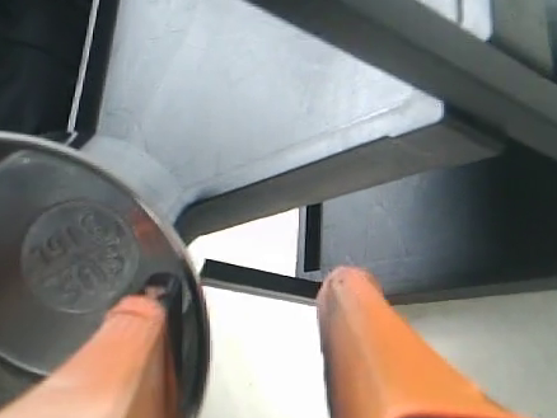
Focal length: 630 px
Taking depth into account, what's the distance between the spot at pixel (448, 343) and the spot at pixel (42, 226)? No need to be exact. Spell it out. twenty-three centimetres
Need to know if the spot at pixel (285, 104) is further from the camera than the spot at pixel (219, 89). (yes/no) no
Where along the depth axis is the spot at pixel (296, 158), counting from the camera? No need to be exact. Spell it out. sixteen centimetres
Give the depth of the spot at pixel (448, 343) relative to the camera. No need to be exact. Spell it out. thirty-three centimetres
